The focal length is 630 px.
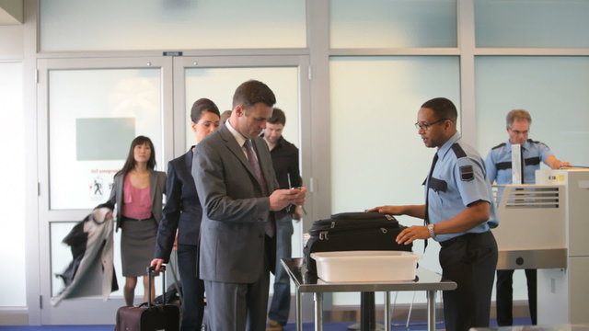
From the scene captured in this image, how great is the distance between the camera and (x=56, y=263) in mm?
5262

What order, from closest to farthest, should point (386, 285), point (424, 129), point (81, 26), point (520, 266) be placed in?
point (386, 285), point (424, 129), point (520, 266), point (81, 26)

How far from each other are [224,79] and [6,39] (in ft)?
6.05

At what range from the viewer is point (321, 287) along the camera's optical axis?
226cm

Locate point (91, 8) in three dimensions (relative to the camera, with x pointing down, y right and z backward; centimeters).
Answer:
(-133, -172, -532)

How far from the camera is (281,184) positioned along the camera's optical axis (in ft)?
15.8

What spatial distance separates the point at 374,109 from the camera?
5.39 m

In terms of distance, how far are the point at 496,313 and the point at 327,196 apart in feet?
5.35

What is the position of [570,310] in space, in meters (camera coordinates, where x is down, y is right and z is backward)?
(0.88, 1.67, -3.80)

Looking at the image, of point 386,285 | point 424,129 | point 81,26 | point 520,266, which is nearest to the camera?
point 386,285

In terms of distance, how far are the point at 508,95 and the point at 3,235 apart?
452 centimetres

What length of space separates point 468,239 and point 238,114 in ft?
3.75

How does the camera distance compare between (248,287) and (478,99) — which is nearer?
(248,287)

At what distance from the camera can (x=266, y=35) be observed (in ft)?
17.5

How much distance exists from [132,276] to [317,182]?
167 centimetres

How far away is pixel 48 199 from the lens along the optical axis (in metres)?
5.24

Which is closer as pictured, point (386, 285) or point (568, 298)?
point (386, 285)

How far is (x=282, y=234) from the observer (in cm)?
493

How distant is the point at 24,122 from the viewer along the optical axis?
527 cm

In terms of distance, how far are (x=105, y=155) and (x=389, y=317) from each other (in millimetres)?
3223

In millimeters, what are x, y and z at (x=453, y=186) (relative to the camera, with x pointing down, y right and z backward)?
(92, 703, -2775)

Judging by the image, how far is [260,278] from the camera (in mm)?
2604

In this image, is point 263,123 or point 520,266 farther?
point 520,266
